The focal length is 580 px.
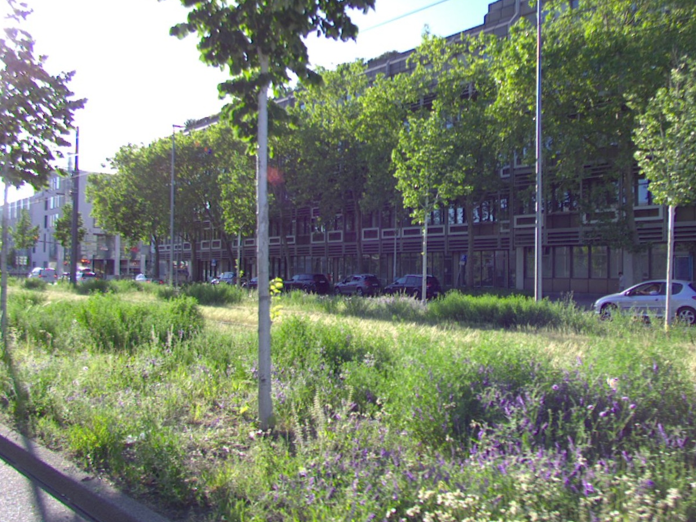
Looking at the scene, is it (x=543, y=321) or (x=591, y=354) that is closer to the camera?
(x=591, y=354)

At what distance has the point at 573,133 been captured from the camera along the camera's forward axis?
28.0 meters

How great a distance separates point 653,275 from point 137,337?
31835 mm

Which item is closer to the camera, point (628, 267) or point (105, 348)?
point (105, 348)

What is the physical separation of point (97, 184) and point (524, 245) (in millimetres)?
55173

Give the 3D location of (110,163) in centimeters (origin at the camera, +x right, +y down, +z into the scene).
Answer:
(-2841, -1146, 7158)

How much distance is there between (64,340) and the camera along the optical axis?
10.5 metres

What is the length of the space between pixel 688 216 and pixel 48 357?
3307cm

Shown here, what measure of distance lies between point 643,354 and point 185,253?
246 ft

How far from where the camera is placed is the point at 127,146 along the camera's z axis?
242ft

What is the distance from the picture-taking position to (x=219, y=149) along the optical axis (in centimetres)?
5093

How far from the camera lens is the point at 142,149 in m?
62.9

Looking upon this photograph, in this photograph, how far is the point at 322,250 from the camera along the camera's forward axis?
57.8 m

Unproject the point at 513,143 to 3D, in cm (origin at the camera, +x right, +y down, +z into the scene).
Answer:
(734, -506, 2500)

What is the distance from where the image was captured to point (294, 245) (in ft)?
200

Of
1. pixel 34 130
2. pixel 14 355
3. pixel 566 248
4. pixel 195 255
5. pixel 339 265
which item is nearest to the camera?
pixel 14 355

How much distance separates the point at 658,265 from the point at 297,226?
1506 inches

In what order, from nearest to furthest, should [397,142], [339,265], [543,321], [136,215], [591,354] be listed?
[591,354], [543,321], [397,142], [136,215], [339,265]

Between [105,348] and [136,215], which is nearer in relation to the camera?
[105,348]

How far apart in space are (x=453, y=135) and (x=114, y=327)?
36.3ft

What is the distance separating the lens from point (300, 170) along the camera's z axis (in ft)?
146

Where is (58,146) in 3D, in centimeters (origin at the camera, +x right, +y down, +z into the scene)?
(-503, -195, 1046)

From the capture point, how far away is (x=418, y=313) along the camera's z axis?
15225mm
